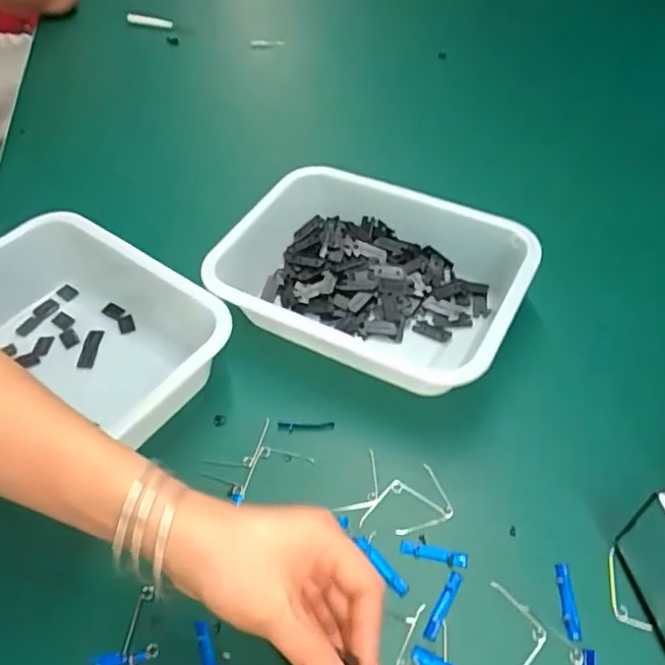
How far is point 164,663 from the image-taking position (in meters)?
0.355

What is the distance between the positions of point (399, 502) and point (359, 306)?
0.181m

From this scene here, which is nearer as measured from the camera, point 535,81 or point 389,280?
point 389,280

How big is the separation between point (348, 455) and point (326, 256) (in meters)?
0.200

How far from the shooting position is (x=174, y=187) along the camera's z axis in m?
1.448

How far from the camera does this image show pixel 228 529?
11.49 inches

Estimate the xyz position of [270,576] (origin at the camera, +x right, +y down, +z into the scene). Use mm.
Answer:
(-30, 118, 282)

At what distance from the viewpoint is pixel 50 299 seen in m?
0.561

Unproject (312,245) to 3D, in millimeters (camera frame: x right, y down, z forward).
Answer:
(-19, -84, 564)

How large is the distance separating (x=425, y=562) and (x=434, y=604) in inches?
1.05

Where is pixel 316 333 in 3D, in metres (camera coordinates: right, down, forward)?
(-0.012, 0.000, 0.435)

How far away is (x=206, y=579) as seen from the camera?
0.287 meters

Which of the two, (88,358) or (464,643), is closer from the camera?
(464,643)

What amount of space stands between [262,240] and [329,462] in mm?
214

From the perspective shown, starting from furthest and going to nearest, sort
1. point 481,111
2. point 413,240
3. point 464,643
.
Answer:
point 481,111, point 413,240, point 464,643

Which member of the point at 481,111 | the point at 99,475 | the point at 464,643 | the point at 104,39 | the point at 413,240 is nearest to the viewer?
the point at 99,475

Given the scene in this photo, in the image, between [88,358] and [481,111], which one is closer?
[88,358]

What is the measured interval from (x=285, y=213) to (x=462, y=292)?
0.593 feet

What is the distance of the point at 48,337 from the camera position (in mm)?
537

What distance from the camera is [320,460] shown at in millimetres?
438

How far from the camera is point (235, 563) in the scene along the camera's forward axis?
0.930 ft

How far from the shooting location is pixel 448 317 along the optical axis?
0.509 meters

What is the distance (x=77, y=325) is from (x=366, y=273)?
27.0 centimetres
